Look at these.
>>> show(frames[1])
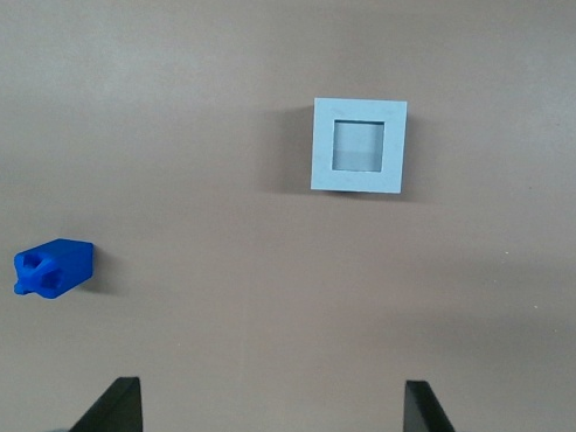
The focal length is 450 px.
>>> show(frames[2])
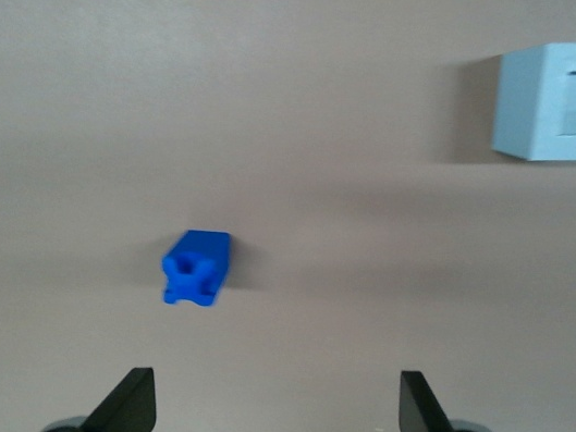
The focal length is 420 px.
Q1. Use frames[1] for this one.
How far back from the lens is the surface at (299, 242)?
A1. Approx. 0.546 metres

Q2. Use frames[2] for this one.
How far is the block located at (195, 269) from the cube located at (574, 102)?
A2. Approx. 0.350 metres

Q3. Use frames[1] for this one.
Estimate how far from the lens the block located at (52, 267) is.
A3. Approx. 0.488 metres

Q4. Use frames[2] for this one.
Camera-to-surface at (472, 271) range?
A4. Approx. 0.448 metres

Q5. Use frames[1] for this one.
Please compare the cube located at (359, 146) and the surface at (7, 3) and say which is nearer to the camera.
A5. The cube located at (359, 146)

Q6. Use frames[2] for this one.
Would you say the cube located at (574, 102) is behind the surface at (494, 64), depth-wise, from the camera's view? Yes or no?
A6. No

